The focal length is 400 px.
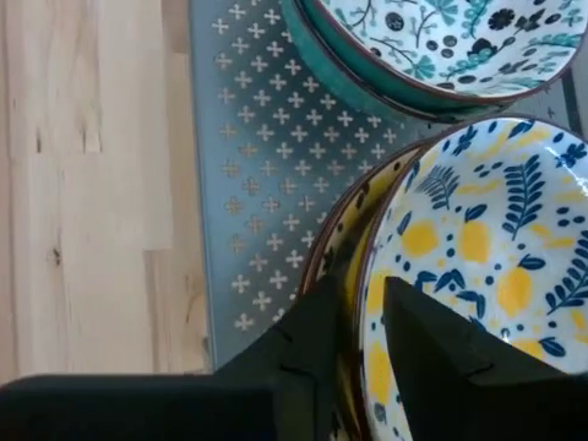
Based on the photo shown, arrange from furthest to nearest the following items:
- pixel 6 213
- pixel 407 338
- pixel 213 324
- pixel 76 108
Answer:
pixel 76 108, pixel 6 213, pixel 213 324, pixel 407 338

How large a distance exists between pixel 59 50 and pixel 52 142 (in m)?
0.07

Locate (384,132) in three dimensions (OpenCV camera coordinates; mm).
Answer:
(45, -44, 196)

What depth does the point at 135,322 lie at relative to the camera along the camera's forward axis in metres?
0.28

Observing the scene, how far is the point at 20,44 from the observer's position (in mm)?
283

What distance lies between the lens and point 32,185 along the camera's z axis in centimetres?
27.3

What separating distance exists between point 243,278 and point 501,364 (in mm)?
122

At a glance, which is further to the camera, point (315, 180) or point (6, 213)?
point (6, 213)

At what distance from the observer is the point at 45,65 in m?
0.29

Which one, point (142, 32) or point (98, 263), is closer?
point (98, 263)

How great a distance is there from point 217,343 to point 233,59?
4.85 inches

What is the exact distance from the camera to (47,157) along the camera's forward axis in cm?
27.8

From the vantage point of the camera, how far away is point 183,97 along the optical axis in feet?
1.01

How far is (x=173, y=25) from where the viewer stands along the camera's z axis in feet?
1.03

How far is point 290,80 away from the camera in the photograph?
0.611 feet

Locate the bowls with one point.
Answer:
(505, 265)

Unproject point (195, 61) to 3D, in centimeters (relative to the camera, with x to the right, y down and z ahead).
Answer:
(-4.2, -6.9, 17.6)

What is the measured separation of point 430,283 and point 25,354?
0.25 m
